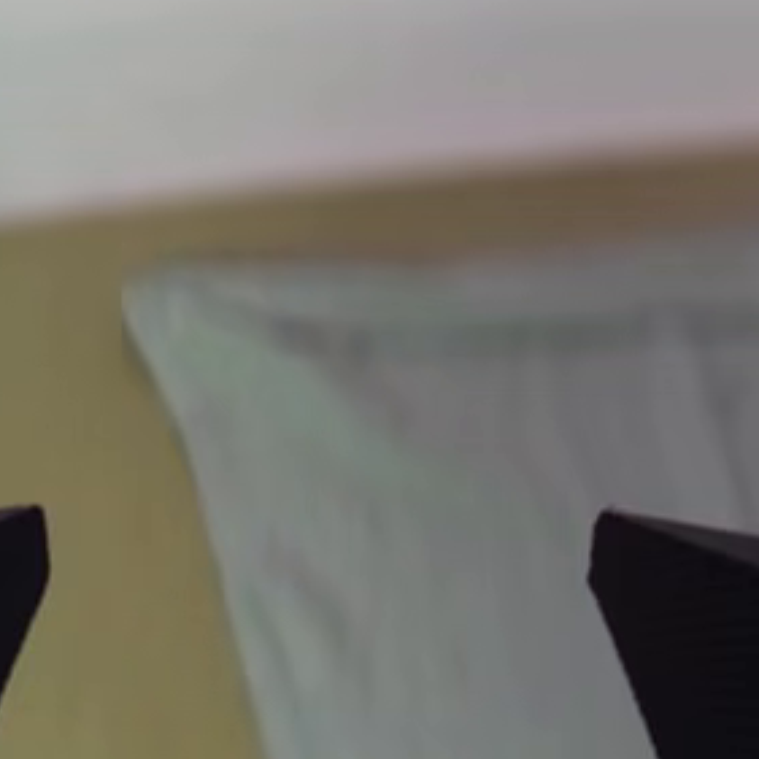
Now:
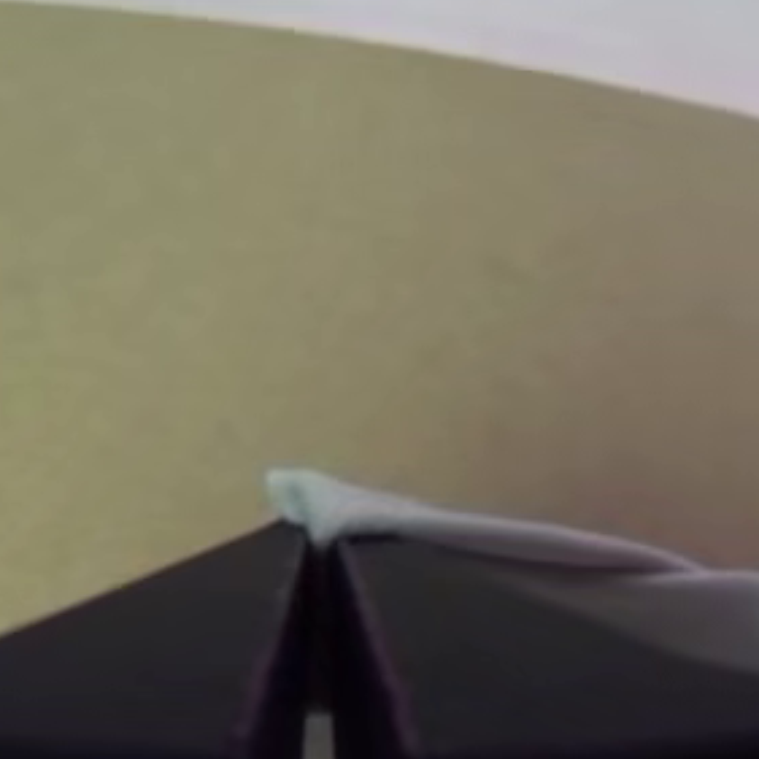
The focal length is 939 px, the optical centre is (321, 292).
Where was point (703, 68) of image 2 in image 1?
[443, 136]
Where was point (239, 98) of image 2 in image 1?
[71, 301]
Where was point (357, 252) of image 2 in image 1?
[194, 425]
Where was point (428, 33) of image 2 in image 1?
[205, 177]
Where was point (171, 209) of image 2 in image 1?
[52, 428]
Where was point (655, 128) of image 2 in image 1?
[406, 215]
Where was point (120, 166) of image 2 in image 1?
[3, 398]
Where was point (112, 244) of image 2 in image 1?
[20, 473]
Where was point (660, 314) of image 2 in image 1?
[427, 406]
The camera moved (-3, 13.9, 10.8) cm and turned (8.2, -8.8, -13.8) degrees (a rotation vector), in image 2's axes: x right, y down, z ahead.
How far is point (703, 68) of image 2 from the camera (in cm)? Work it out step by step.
Match in image 1: (443, 136)
Lens distortion: too large to triangulate
Depth ≈ 47.3 cm
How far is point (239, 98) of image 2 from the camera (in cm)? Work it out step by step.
Match in image 1: (71, 301)
Lens distortion: small
With the camera's turn undone = (71, 301) rotated by (-8.2, 8.8, 13.8) degrees = (207, 391)
Shift in y = 391 − 98 = 293 px
Pixels from centre = 391 − 292 = 99 px
Depth = (focal length × move down − pixels from centre × move ahead) ÷ shift = (939 × 13.9 − 99 × 10.8) ÷ 293 = (13052.1 − 1069.2) ÷ 293 = 11982.9 ÷ 293 = 40.9 cm
